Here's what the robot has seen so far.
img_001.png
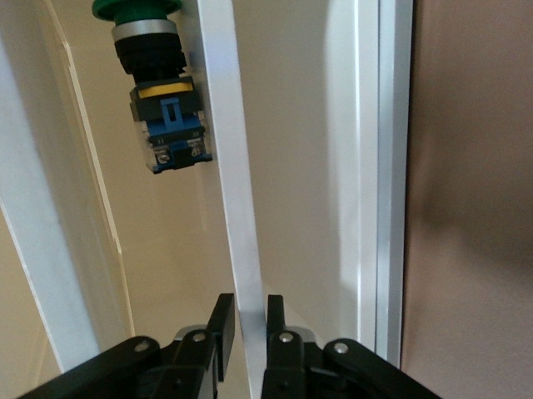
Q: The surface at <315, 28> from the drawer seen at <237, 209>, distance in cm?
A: 10.8 cm
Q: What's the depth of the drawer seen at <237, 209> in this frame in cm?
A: About 12.6 cm.
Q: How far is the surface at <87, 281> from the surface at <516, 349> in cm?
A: roughly 17.2 cm
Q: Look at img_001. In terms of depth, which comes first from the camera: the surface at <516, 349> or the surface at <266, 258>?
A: I'd say the surface at <516, 349>.
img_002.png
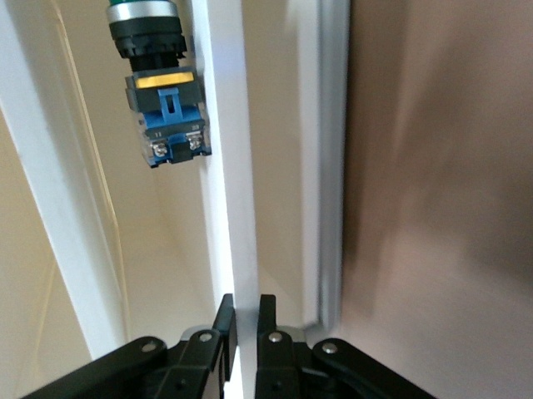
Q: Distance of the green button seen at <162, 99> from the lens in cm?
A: It's roughly 12.1 cm from the lens.
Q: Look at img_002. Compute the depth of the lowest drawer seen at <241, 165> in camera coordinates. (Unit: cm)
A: Roughly 12.1 cm from the viewpoint.
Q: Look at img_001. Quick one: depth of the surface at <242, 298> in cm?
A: Roughly 13.6 cm from the viewpoint.
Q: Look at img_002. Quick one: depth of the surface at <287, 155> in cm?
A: The camera is 21.4 cm from the surface at <287, 155>.
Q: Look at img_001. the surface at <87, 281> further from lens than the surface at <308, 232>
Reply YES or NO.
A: NO
